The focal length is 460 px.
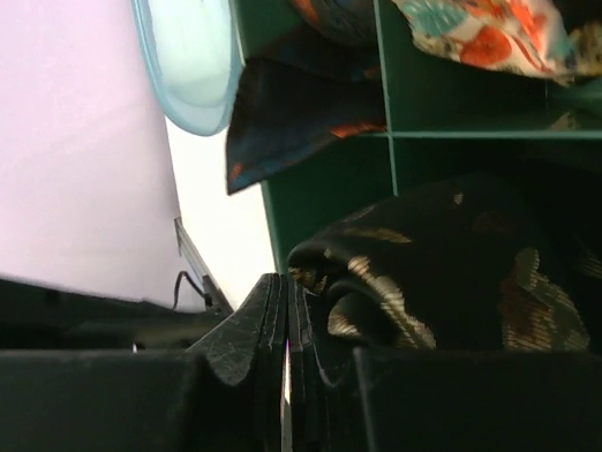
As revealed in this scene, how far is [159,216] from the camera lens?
0.894m

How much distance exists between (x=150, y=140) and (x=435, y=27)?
30.31 inches

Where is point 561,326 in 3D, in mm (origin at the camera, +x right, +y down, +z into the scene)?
(54, 21, 96)

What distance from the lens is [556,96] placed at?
0.488 feet

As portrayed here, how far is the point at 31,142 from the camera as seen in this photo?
2.377 feet

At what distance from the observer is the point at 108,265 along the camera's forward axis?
89.5 centimetres

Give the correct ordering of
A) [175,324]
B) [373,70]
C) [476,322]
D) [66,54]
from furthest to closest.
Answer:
[66,54]
[175,324]
[373,70]
[476,322]

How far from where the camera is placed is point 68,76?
2.312ft

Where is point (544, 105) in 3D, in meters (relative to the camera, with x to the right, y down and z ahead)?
(0.082, -0.040, 0.151)

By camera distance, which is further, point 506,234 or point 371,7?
point 371,7

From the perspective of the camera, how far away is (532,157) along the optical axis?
14.4 centimetres

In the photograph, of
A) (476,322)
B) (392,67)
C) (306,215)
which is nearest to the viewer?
(476,322)

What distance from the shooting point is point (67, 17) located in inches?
26.25

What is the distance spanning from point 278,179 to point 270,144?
35 mm

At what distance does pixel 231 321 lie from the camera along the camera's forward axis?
10.0 centimetres

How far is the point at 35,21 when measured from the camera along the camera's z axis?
2.132 feet

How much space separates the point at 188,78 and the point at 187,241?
50.8 cm

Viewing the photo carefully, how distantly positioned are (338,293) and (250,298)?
2.6cm

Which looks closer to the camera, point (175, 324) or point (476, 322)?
point (476, 322)

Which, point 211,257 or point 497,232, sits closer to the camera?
point 497,232

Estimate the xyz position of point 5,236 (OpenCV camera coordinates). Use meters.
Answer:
(-0.516, 0.019, 0.775)

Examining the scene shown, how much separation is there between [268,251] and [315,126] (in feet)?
1.043
